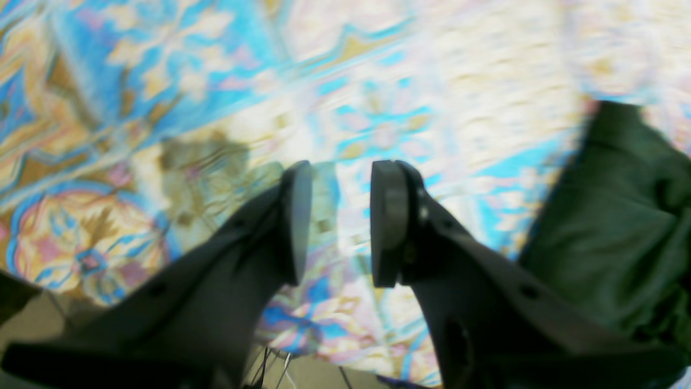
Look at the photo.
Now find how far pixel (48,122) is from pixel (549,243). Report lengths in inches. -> 12.2
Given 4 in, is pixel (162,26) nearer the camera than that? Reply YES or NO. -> NO
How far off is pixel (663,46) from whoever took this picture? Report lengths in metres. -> 0.206
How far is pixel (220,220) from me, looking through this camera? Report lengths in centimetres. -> 16.6
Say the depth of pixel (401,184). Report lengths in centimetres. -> 9.0
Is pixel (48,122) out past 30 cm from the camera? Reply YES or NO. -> NO
